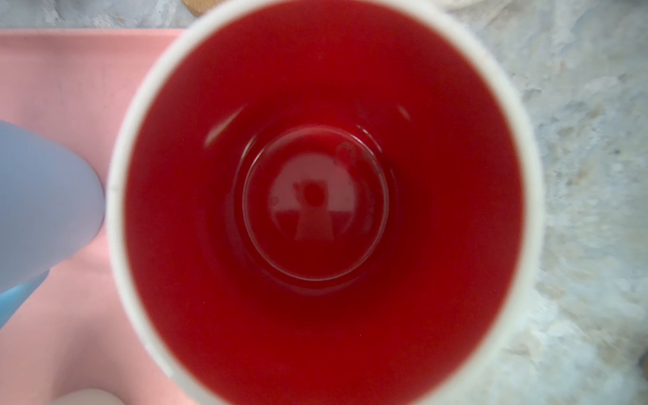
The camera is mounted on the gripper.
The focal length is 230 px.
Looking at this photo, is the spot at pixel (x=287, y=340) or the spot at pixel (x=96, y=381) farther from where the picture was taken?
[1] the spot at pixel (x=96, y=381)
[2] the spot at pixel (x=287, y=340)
1
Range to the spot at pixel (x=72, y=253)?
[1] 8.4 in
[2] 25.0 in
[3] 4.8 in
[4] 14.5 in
3
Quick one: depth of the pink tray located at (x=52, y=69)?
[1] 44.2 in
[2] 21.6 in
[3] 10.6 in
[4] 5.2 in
4
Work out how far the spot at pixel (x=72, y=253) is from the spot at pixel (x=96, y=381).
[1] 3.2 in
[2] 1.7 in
1
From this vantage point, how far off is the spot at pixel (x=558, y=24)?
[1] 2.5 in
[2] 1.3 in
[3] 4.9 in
3
